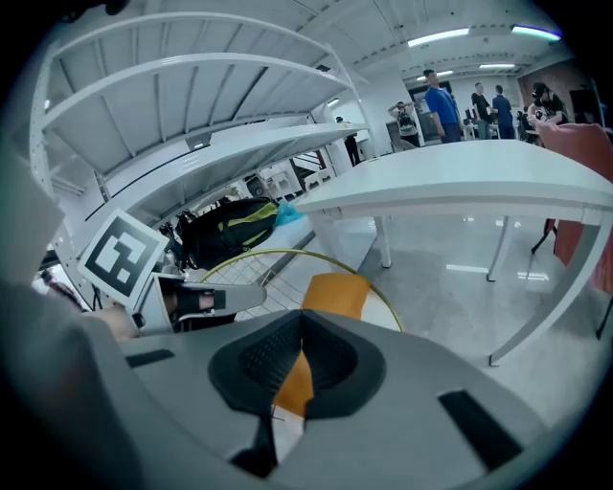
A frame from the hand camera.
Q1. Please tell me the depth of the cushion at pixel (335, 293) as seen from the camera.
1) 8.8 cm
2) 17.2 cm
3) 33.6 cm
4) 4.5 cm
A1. 3

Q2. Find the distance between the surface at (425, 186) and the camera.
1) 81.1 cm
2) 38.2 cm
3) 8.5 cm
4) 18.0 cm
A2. 4

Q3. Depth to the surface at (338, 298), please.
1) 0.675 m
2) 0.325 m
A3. 2

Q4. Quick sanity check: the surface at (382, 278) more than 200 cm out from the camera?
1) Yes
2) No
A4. 2

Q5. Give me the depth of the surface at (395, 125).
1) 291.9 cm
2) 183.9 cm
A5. 1

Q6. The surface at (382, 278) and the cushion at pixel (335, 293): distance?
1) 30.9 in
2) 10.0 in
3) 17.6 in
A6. 1

